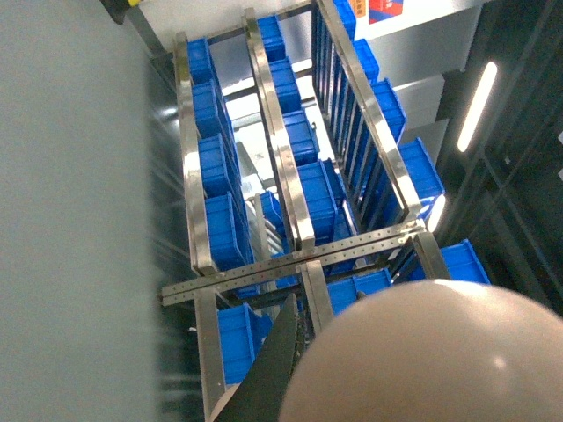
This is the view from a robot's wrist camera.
1. Need depth of the surface at (333,203) from the camera. In centimeters, please. Leave out the unit.
180.2
2. Which one's further back, the surface at (329,202) or the surface at (485,323)?
surface at (329,202)
3. At what distance from the camera does the surface at (414,307) appear? In centimeters, please. Leave out the unit.
7.2
4. Is the surface at (400,333) further away from the camera than the surface at (331,207)?
nope
5. In this picture, how far from the camera is the surface at (415,349)? In centimeters, please. Leave out the unit.
6.5
6. Quick check: how far is the surface at (485,323) from the surface at (400,333)? In centimeters, please. Leave out the unit.
1.5
